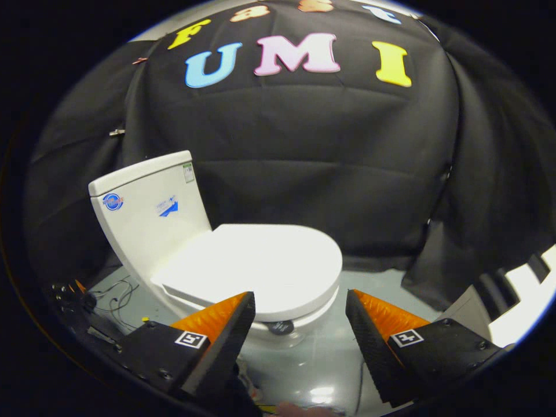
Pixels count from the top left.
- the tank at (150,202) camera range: 17.3 inches
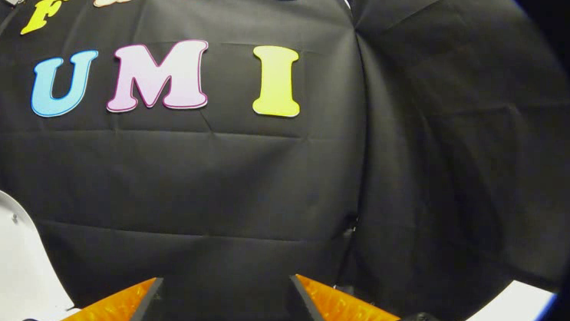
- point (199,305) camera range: 28.6 inches
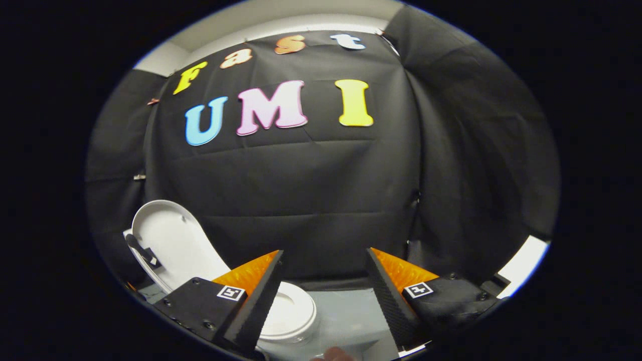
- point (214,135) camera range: 28.9 inches
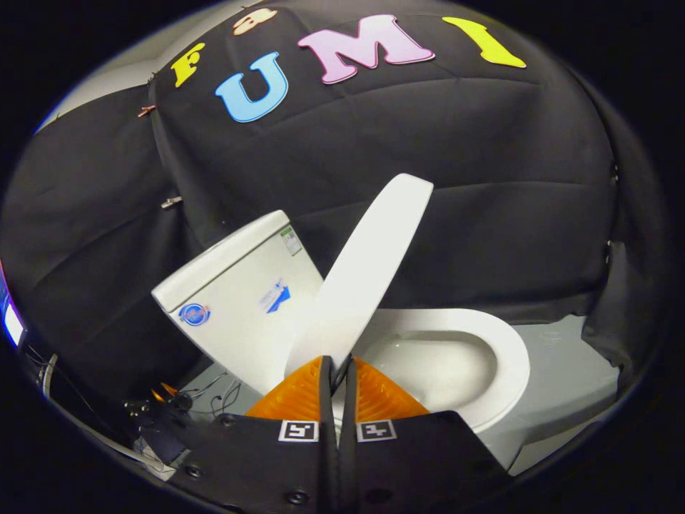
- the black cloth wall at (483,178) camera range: 21.6 inches
